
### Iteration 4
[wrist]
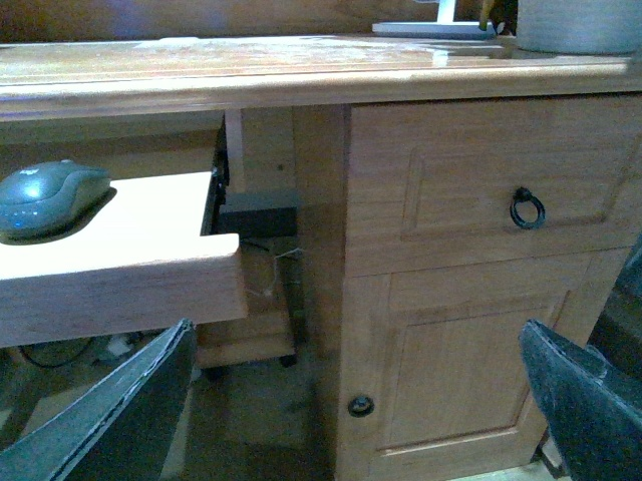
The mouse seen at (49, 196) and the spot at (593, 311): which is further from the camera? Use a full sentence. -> Looking at the mouse seen at (49, 196) and the spot at (593, 311), the one further back is the spot at (593, 311).
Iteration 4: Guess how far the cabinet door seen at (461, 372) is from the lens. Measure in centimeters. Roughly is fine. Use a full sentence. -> The cabinet door seen at (461, 372) sits 60 cm from the camera.

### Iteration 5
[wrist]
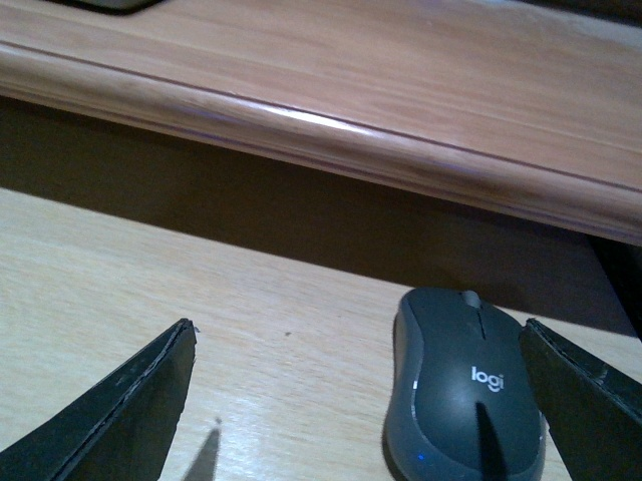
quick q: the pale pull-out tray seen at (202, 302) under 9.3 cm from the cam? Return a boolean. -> false
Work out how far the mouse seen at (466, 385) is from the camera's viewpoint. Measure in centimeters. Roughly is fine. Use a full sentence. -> The camera sees the mouse seen at (466, 385) at a depth of 14 cm.
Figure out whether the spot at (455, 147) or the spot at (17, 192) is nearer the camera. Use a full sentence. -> The spot at (17, 192) and the spot at (455, 147) differ in depth, and the closer of them is the spot at (455, 147).
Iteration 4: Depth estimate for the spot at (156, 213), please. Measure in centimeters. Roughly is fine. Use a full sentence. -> Along the camera's viewing axis, the spot at (156, 213) is 29 cm out.
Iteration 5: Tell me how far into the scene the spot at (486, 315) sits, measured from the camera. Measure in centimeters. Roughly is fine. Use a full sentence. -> The distance from the camera to the spot at (486, 315) is 17 cm.
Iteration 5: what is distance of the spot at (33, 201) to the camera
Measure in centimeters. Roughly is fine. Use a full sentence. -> The distance between the lens and the spot at (33, 201) is 22 cm.
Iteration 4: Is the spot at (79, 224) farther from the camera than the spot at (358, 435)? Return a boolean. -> false
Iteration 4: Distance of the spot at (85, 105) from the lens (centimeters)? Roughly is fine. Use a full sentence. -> The spot at (85, 105) has a depth from the camera of 32 cm.
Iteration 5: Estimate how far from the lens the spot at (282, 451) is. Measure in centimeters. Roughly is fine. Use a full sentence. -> Measured from the camera, the spot at (282, 451) is 15 cm away.
